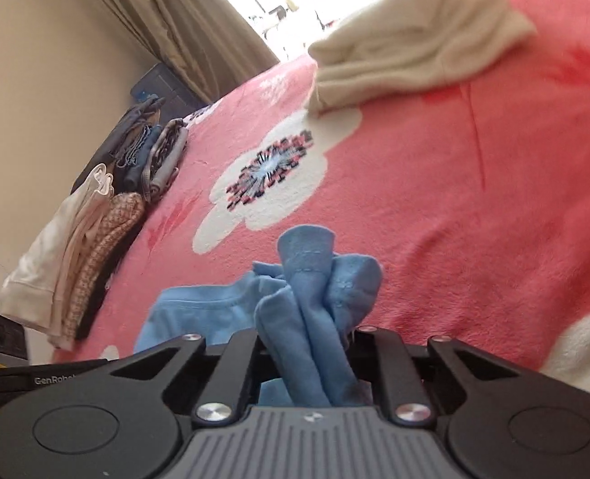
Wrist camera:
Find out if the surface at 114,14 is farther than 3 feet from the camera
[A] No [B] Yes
[B]

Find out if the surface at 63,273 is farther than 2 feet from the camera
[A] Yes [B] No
[B]

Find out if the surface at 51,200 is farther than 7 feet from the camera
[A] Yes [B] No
[B]

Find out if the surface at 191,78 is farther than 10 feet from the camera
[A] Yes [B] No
[B]

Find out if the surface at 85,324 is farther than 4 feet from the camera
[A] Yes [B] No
[B]

